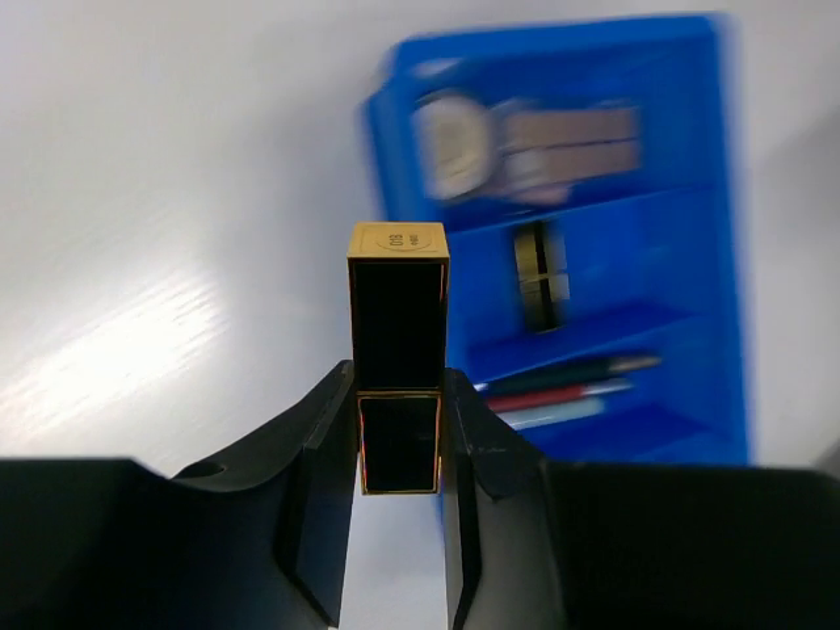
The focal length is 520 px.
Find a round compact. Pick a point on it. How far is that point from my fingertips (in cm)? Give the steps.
Where the fingertips would meet: at (398, 377), depth ~ 14.9 cm
Round compact: at (453, 124), depth ~ 28.2 cm
Forward = object depth - fingertip depth = 28.2 - 14.9 = 13.3 cm
Right of the fingertips ~ 2.4 cm
Down from the fingertips ~ -12.4 cm
Total distance = sqrt(forward**2 + right**2 + down**2) = sqrt(13.3**2 + 2.4**2 + (-12.4)**2) = 18.3 cm
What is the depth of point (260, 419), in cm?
30.9
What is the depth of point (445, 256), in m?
0.116
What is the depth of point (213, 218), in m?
0.285
